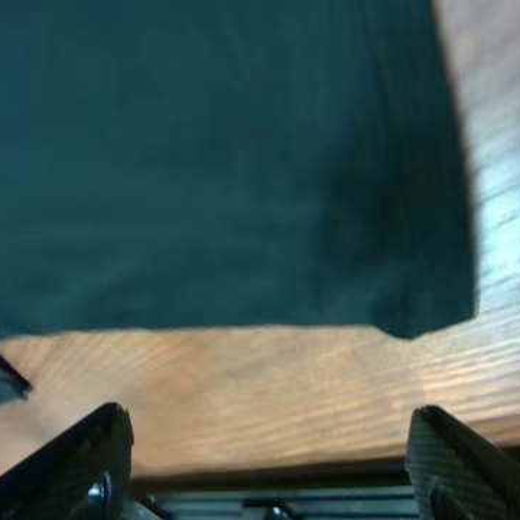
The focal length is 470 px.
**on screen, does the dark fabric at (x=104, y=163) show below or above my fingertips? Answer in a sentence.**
The dark fabric at (x=104, y=163) appears above the fingertips in the shot.

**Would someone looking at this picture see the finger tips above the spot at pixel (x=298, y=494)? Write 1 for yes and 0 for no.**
1.

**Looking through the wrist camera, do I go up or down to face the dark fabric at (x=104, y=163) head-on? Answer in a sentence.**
Head up to aim at the dark fabric at (x=104, y=163).

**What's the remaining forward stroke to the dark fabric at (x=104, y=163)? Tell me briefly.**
5.5 inches or so.

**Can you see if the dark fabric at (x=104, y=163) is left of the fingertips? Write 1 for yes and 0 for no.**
1

